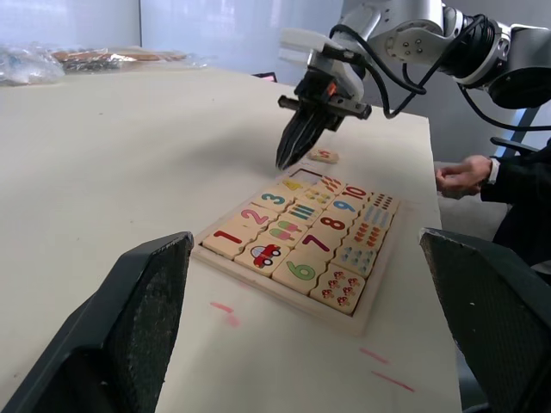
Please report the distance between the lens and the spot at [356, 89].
0.352 m
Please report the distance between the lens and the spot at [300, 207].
0.307 m
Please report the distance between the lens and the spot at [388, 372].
0.178 m
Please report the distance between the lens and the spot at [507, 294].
0.066 m
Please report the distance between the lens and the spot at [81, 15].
0.878 m
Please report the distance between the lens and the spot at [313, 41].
0.304 m
